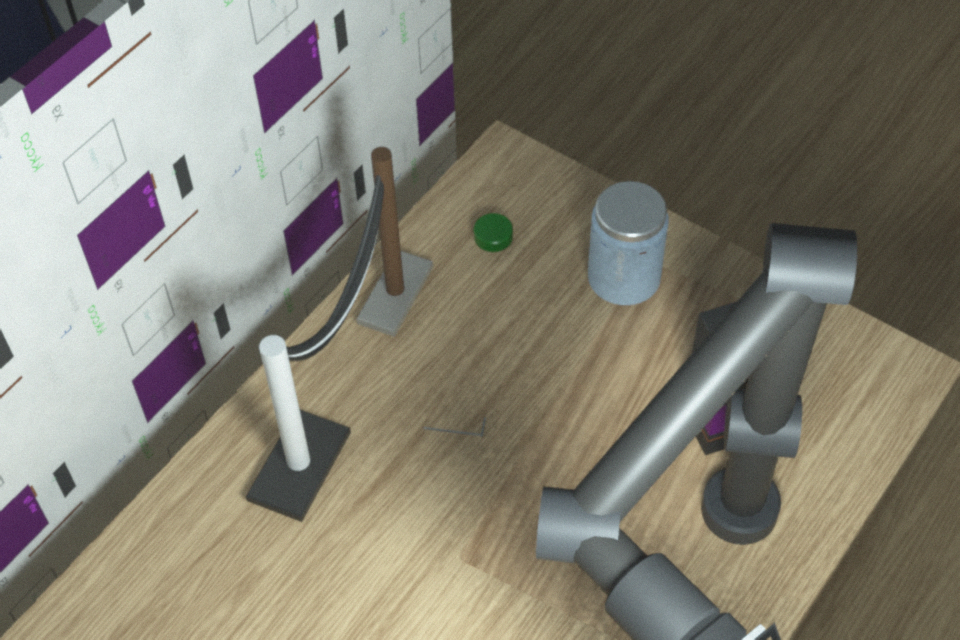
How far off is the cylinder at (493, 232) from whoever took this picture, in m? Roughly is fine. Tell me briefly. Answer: The cylinder at (493, 232) sits about 1.9 m away.
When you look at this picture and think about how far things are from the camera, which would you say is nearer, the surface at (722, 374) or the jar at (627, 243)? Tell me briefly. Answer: The nearer one is the surface at (722, 374).
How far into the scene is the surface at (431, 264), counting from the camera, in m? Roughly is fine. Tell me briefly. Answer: The depth is 1.9 m.
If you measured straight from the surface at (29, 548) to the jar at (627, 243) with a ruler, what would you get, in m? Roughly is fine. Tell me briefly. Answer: approx 0.8 m
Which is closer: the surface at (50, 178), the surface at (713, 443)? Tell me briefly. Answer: The nearer one is the surface at (50, 178).
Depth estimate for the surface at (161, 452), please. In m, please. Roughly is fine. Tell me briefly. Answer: Estimated at 1.9 m.
